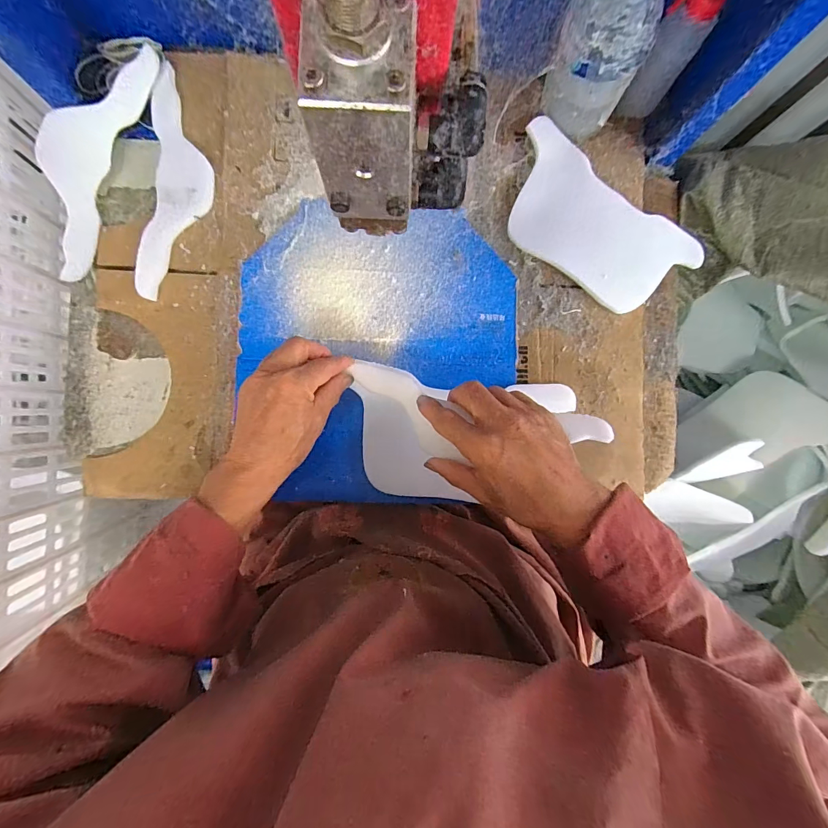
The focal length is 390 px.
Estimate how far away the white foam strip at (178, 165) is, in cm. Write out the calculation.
Endpoints: (167, 59), (145, 299)
Actual size: about 25.6 cm
Apparent size = sqrt((167 - 145)^2 + (299 - 59)^2) = 241 px
Distance from the camera = focal length * actual size / apparent size = 390 * 25.6 / 241 = 41.4 cm
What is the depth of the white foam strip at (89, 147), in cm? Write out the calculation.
Endpoints: (145, 45), (64, 282)
Actual size: about 25.6 cm
Apparent size = sqrt((145 - 64)^2 + (282 - 45)^2) = 250 px
Distance from the camera = focal length * actual size / apparent size = 390 * 25.6 / 250 = 39.9 cm
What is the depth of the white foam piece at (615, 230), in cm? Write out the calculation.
Endpoints: (527, 125), (699, 267)
Actual size: about 25.2 cm
Apparent size = sqrt((699 - 527)^2 + (267 - 125)^2) = 223 px
Distance from the camera = focal length * actual size / apparent size = 390 * 25.2 / 223 = 44.1 cm
